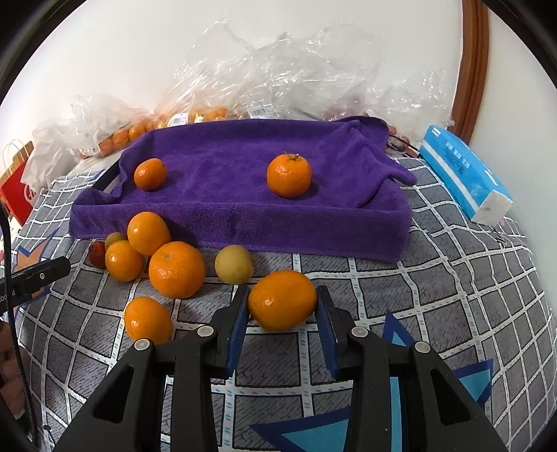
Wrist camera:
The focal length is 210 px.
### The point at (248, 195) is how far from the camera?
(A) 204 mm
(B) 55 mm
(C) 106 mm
(A) 204 mm

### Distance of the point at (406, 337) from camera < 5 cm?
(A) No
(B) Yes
(A) No

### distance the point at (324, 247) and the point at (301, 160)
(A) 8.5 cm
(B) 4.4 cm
(A) 8.5 cm

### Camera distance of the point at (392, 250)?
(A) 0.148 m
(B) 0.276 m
(A) 0.148 m

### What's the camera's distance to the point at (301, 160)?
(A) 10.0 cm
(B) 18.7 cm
(B) 18.7 cm

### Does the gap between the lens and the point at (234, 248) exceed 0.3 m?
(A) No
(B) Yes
(A) No

